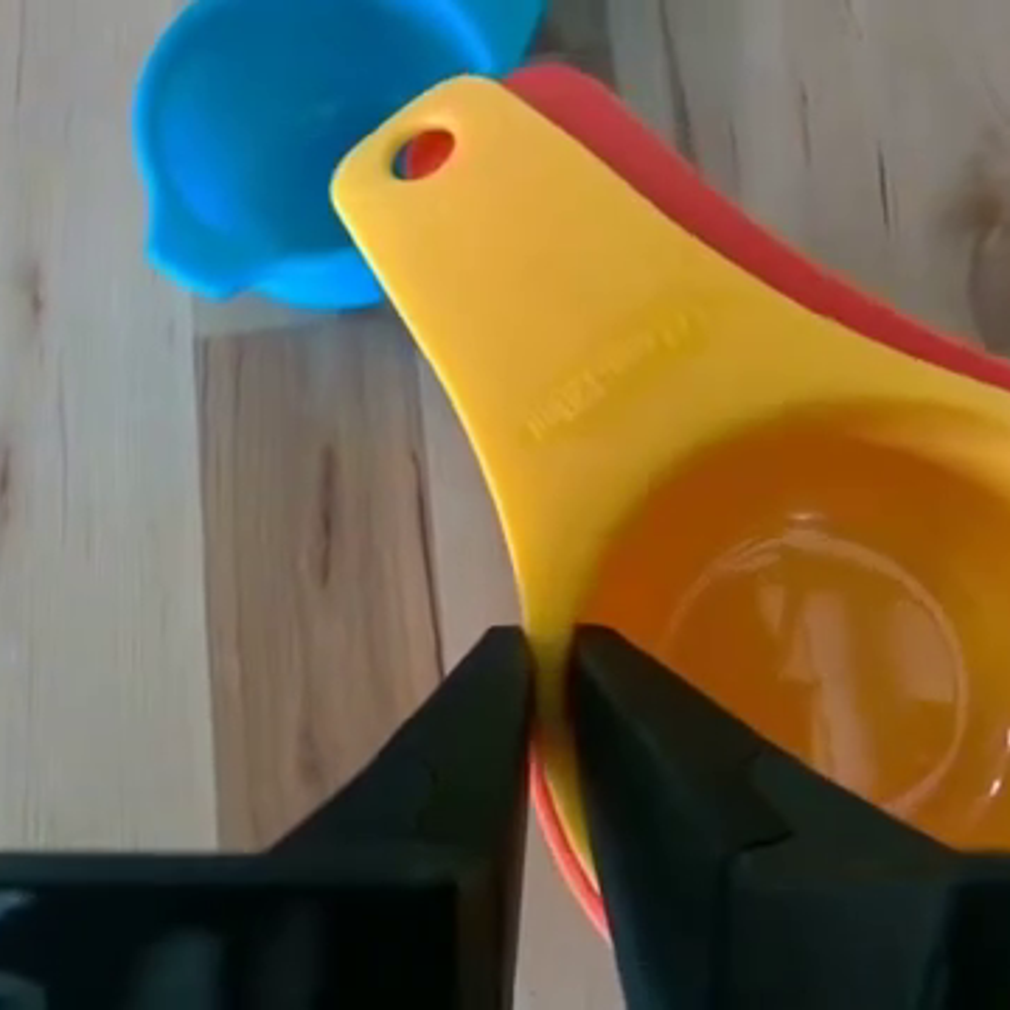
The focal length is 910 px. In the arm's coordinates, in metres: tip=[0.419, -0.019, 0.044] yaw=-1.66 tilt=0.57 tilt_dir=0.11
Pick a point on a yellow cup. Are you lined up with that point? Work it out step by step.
Yellow cup: at (837, 607)
Spot straight below the gripper: (571, 681)
Gap right in the image ≈ 0.035 m
Gap up in the image ≈ 0.007 m
Image right, in the arm's axes = (cos(yaw), sin(yaw)) = (cos(-1.66), sin(-1.66)) = (-0.089, -0.996)
Image up, in the arm's axes = (-sin(yaw), cos(yaw)) = (0.996, -0.089)
Move = gap right · image right + gap up · image up = 0.035 · (-0.089, -0.996) + 0.007 · (0.996, -0.089) = (0.004, -0.035) m
New position = tip + move = (0.419, -0.019) + (0.004, -0.035) = (0.423, -0.054) m
Length of the move = √(0.004² + (-0.035)²) = 0.035 m
Lined up (within 0.02 m)? 0.035 ≥ 0.02, so no
